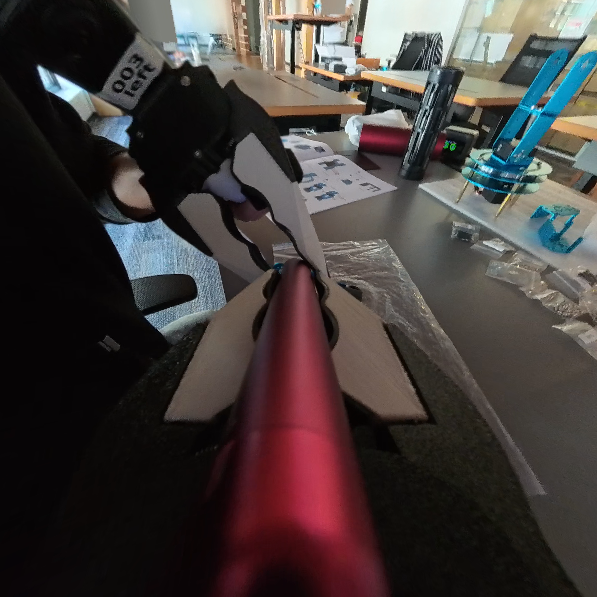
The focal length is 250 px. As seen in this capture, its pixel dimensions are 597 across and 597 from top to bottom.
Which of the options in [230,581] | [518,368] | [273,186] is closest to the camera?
[230,581]

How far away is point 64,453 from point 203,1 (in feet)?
24.267

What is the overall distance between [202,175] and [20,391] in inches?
6.90

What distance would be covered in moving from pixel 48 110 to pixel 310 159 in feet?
1.576

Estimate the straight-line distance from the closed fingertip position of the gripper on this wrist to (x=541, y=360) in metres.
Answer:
0.272

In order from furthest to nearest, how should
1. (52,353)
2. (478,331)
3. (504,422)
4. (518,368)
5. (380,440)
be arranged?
(478,331) > (518,368) > (504,422) > (52,353) > (380,440)

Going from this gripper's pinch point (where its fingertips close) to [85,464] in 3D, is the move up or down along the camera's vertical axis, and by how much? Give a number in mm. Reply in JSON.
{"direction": "down", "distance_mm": 51}

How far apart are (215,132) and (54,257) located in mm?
151

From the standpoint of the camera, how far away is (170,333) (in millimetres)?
450

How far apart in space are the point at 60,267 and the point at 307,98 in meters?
1.332

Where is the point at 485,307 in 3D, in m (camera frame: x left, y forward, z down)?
(-0.221, 0.296, 0.011)

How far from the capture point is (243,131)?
0.152 metres

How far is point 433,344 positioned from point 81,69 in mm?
317

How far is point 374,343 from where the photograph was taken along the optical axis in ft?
0.279

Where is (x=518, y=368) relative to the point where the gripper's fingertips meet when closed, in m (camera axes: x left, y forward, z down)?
(-0.214, 0.090, 0.083)

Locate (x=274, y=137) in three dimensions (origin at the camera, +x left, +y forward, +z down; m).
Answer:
(0.014, 0.150, -0.096)

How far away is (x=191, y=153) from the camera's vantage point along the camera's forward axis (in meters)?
0.156

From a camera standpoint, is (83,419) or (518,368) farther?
(518,368)

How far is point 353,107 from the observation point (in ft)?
3.611

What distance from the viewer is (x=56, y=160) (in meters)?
0.197

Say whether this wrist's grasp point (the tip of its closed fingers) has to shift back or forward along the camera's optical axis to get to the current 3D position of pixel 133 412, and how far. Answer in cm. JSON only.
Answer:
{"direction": "back", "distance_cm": 8.8}

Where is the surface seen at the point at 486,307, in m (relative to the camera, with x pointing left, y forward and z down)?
(-0.223, 0.297, 0.011)

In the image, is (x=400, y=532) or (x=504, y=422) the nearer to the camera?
(x=400, y=532)

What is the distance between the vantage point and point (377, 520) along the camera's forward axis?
0.043 metres

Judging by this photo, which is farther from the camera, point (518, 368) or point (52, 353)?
point (518, 368)

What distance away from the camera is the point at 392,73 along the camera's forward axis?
2.003m

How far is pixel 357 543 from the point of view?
1.61 inches
